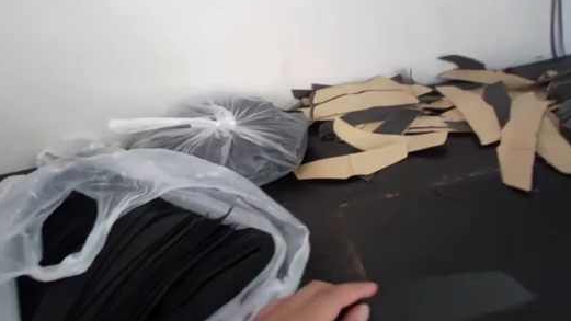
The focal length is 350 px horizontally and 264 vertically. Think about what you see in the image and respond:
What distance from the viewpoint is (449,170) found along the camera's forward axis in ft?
1.844

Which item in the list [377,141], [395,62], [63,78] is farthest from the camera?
[63,78]

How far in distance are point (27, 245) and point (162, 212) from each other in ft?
0.546

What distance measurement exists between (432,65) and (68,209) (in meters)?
0.724

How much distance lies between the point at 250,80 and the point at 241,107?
145 millimetres

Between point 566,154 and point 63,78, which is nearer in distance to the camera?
point 566,154

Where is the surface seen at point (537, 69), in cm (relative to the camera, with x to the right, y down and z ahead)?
(56.6, -26.8, 78.2)

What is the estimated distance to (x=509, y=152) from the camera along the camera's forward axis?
539 millimetres

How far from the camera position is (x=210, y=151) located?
555 millimetres

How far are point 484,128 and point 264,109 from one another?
35.4cm

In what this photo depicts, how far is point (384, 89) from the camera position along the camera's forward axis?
668 millimetres

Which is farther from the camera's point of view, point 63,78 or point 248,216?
point 63,78

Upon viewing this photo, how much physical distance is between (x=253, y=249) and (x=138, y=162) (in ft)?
0.759

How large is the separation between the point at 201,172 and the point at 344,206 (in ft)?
0.691

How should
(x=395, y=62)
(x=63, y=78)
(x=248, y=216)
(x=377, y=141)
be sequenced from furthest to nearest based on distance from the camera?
(x=63, y=78) > (x=395, y=62) > (x=377, y=141) > (x=248, y=216)

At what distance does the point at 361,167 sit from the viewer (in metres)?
0.586

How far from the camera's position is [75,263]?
1.525ft

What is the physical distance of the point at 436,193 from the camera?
0.526m

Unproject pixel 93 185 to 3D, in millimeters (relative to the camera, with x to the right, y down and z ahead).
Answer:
(-290, 46, 557)

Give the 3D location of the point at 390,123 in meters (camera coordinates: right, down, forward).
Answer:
(0.183, -0.086, 0.632)

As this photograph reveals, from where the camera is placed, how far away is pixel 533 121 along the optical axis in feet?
1.821

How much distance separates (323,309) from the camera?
0.322 meters
